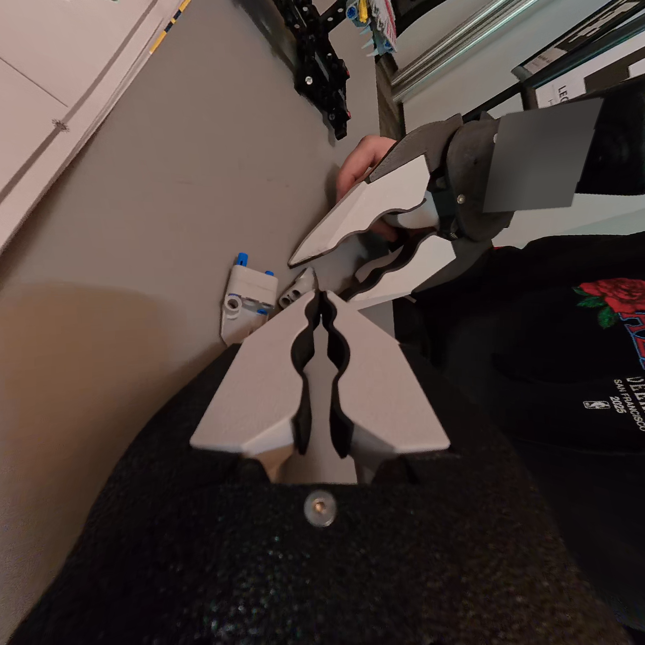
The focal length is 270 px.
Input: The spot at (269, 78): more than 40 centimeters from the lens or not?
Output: no
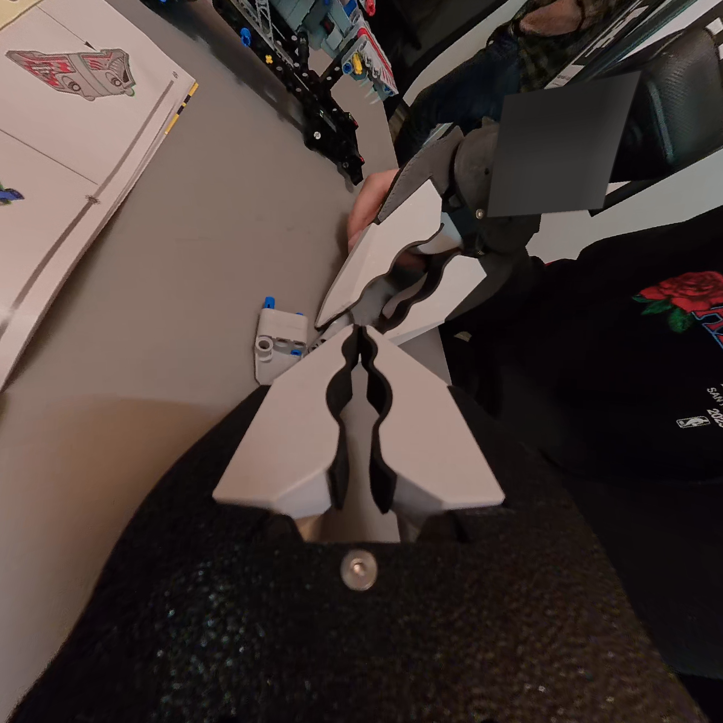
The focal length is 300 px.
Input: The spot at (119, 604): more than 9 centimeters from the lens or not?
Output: no
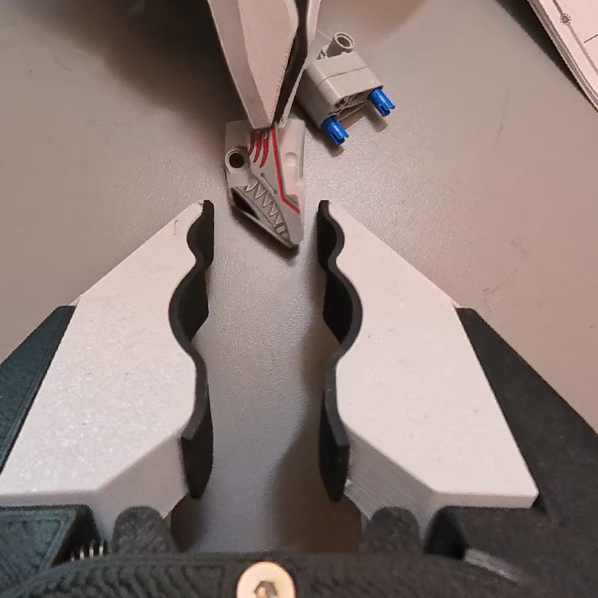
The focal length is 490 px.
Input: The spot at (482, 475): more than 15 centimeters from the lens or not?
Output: no
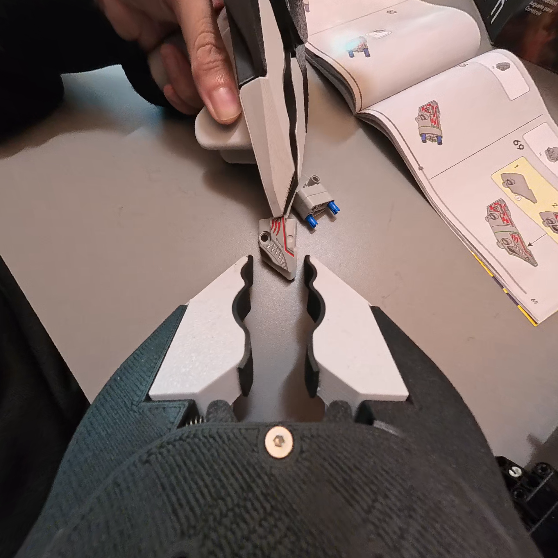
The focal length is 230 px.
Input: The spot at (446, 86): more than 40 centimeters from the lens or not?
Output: no
